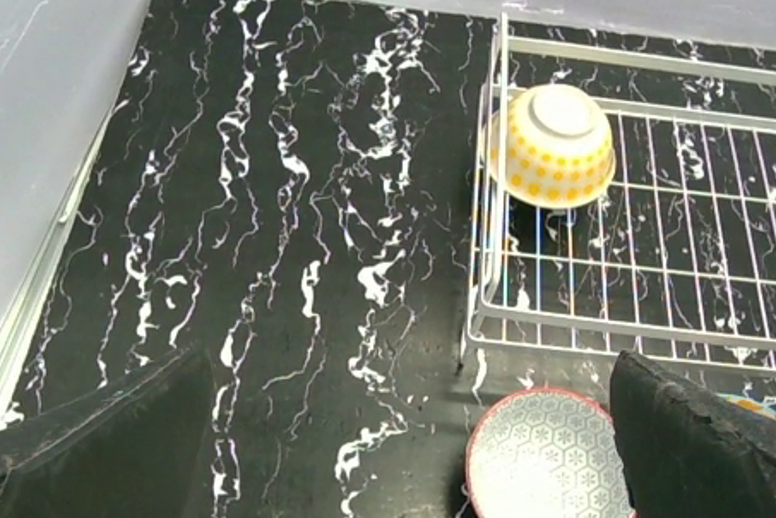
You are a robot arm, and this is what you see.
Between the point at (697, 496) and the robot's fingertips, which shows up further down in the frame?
The point at (697, 496) is further down in the frame.
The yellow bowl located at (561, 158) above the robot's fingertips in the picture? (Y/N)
Y.
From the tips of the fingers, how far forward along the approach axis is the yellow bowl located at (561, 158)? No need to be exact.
Estimated 33 cm.
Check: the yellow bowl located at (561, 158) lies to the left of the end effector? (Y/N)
N
